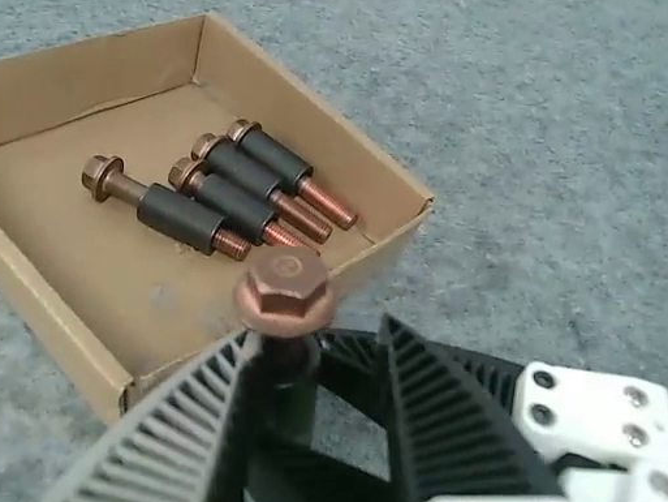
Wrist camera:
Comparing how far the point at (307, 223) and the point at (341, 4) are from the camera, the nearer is the point at (307, 223).
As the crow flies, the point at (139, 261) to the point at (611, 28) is 0.456 m.
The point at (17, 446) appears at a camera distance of 0.189 m.
